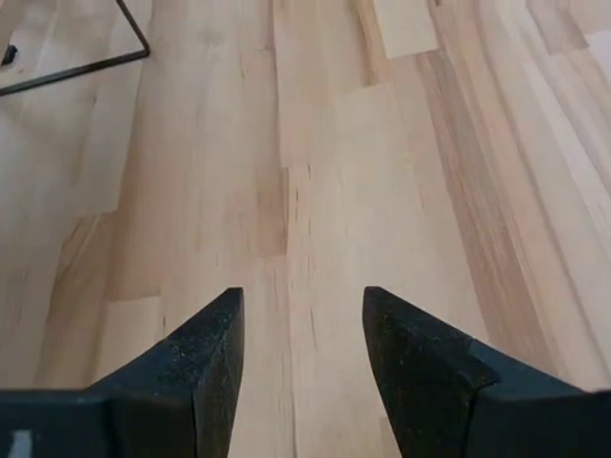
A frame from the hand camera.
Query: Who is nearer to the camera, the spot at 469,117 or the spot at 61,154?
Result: The spot at 469,117
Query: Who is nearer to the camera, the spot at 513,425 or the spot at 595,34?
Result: The spot at 513,425
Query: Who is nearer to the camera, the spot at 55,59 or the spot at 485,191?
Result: The spot at 485,191
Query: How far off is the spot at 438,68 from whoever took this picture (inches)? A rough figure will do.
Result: 13 in
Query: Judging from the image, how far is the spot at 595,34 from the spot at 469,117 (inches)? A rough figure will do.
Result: 5 in
